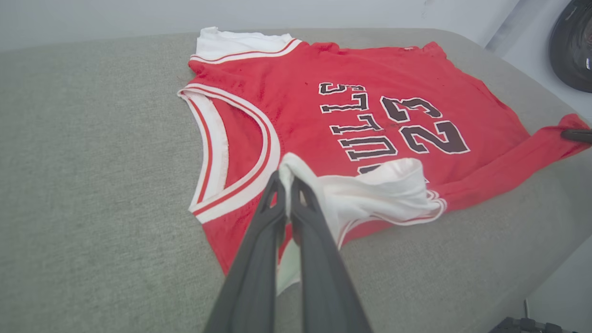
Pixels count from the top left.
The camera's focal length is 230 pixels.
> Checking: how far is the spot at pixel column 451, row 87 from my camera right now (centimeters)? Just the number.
35.9
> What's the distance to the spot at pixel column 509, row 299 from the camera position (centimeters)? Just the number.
21.0
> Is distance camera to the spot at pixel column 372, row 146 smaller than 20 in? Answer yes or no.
yes
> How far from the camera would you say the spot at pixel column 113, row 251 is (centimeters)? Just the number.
16.1
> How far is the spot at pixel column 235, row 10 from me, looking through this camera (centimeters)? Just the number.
51.8
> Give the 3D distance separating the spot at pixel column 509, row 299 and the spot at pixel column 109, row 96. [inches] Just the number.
18.0
